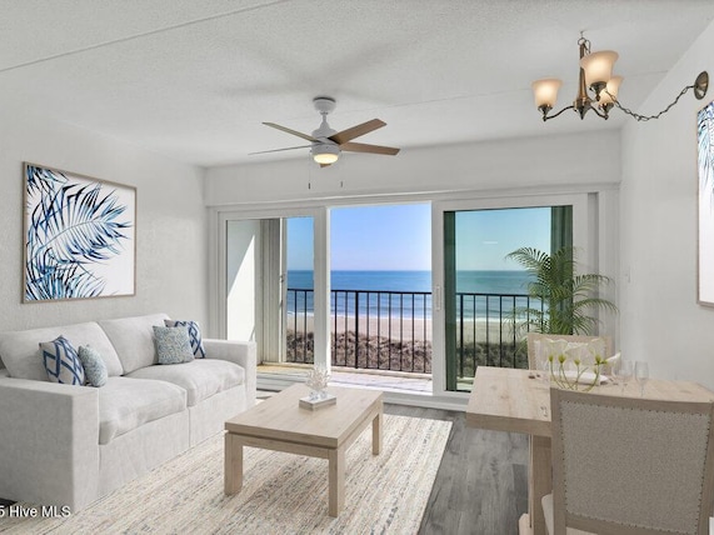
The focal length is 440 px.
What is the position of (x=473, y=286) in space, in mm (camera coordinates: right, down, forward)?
(1136, 190, 4307)

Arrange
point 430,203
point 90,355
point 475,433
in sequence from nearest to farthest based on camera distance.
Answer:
point 90,355 < point 475,433 < point 430,203

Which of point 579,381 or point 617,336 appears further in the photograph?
point 617,336

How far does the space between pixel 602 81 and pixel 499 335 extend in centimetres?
280

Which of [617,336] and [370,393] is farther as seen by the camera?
[617,336]

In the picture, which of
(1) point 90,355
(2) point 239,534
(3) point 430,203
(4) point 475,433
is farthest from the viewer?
(3) point 430,203

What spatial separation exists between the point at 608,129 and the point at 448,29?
233cm

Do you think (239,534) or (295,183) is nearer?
(239,534)

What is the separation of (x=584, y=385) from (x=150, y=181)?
4124 millimetres

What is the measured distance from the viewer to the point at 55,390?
245cm

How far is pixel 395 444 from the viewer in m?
3.33

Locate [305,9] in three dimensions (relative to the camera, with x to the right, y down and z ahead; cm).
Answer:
(-23, -115, 197)

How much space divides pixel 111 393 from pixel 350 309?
3633 millimetres

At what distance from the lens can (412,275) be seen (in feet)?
25.3

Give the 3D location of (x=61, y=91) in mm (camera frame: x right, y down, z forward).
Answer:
(-1951, -1161, 2919)

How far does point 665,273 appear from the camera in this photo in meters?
2.63

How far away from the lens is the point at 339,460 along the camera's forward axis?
2363mm

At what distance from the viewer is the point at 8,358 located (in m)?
2.79

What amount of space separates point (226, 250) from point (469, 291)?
2844mm

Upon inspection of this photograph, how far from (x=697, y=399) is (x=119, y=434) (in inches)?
120

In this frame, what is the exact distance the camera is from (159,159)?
177 inches

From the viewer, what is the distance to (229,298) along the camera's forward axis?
522cm

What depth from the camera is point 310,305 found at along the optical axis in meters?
5.20
